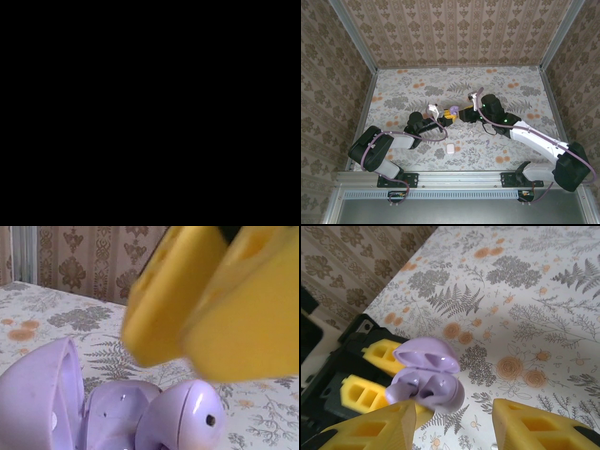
Say the depth of the surface at [248, 311].
Roughly 7.9 cm from the viewpoint.
Say the depth of the hinged lid at [33, 418].
Roughly 6.5 cm from the viewpoint.
Say the depth of the surface at [148, 358].
Roughly 13.0 cm from the viewpoint.
Say the depth of the surface at [232, 228].
Roughly 14.2 cm from the viewpoint.
Say the depth of the surface at [55, 316].
Roughly 63.6 cm from the viewpoint.
Say the depth of the surface at [80, 446].
Roughly 7.7 cm from the viewpoint.
20 cm — is the surface at [15, 398] closer than that to the camera?
yes
